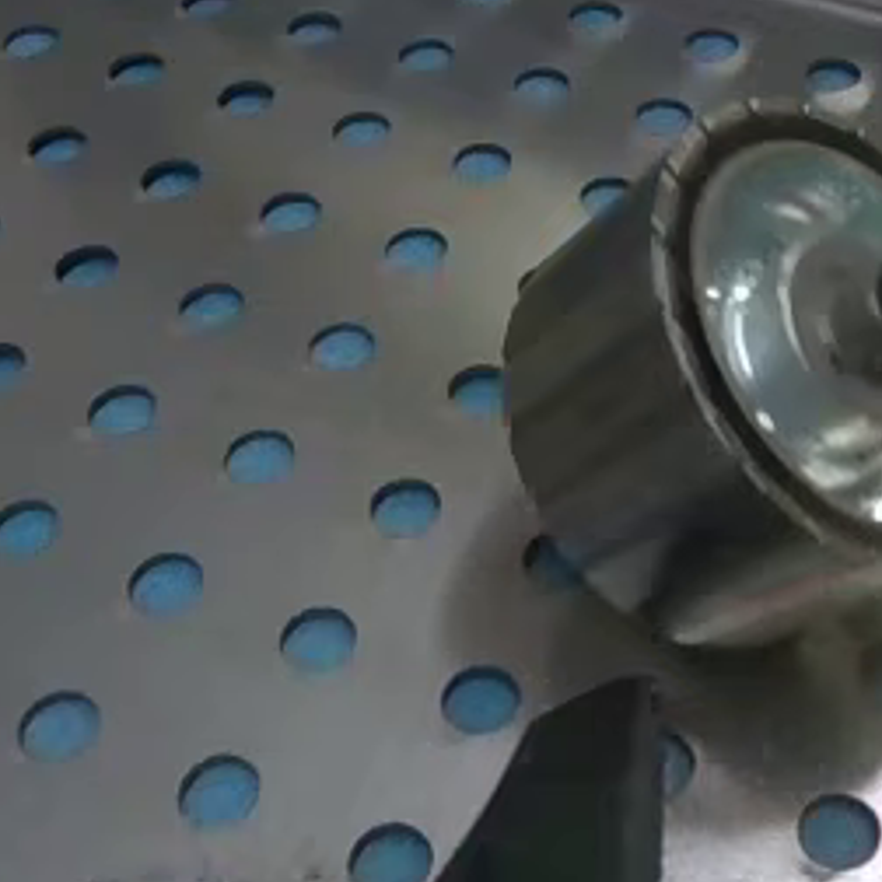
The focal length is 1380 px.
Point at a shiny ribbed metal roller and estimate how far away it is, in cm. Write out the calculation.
Pixel: (764, 376)
Opposite edges: (669, 160), (844, 598)
Apparent size = sqrt((844 - 669)**2 + (598 - 160)**2) = 472 px
Physical size ~ 3.4 cm
Distance from the camera = focal length * physical size / apparent size = 1380 * 3.4 / 472 = 9.9 cm
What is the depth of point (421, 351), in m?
0.139
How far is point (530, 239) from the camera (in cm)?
14.9
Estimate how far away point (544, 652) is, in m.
0.118
